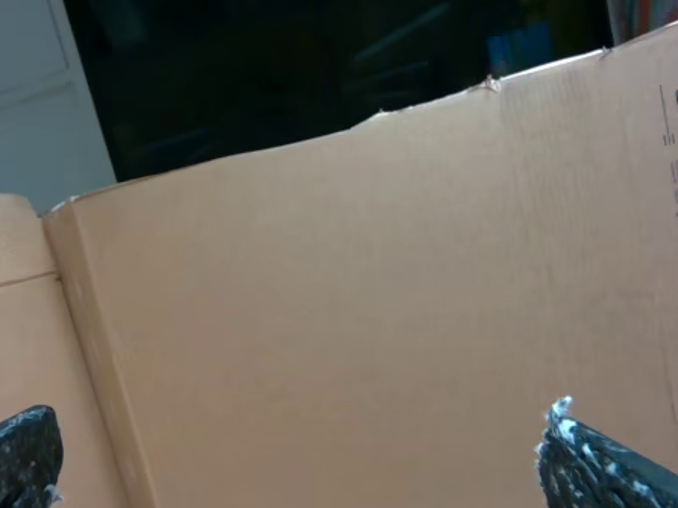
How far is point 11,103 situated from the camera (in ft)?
8.306

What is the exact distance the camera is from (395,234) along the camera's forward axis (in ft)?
2.360

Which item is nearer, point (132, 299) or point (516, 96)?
point (516, 96)

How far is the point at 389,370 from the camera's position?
747 millimetres

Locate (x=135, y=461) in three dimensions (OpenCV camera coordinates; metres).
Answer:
(-0.354, 0.362, 0.829)

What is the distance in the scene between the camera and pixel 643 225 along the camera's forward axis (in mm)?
682

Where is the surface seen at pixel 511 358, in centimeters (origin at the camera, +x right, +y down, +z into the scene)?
(24.8, 15.1, 72.4)

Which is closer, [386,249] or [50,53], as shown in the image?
[386,249]

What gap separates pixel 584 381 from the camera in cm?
71.7

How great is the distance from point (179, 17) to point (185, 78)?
300 millimetres

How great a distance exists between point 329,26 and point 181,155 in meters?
0.987

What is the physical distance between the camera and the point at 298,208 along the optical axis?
28.71 inches

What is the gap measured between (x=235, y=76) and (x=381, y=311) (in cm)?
208.6

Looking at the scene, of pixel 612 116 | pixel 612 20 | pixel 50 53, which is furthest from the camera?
pixel 50 53

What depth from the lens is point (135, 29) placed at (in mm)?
2487

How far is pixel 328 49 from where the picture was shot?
2428 mm

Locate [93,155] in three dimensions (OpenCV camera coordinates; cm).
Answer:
(-130.6, -52.4, 253.9)

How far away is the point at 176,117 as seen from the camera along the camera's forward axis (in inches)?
99.30

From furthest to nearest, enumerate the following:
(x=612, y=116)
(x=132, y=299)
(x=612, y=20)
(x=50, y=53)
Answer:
(x=50, y=53)
(x=612, y=20)
(x=132, y=299)
(x=612, y=116)

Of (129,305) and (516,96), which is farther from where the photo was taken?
(129,305)

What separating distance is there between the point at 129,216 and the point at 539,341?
0.643 meters

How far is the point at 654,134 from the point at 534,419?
422mm

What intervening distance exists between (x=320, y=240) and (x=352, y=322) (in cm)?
13.2
